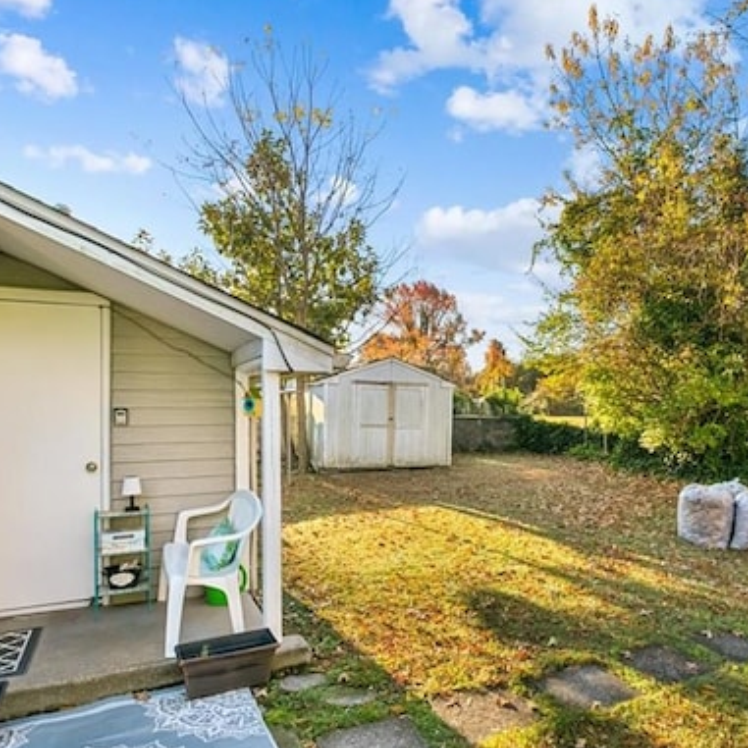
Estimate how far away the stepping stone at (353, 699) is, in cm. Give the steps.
Opposite edges: (323, 697), (375, 697)
True size ≈ 27.4 cm
Apparent size = 375 - 323 = 52 px
Focal length ≈ 580 px
Depth = focal length × true size / apparent size = 580 × 27.4 / 52 = 305.6 cm
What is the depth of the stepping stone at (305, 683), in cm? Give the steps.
Opposite edges: (278, 684), (326, 679)
True size ≈ 27.3 cm
Apparent size = √((326 - 278)² + (684 - 679)²) = 48 px
Depth = focal length × true size / apparent size = 580 × 27.3 / 48 = 329.9 cm
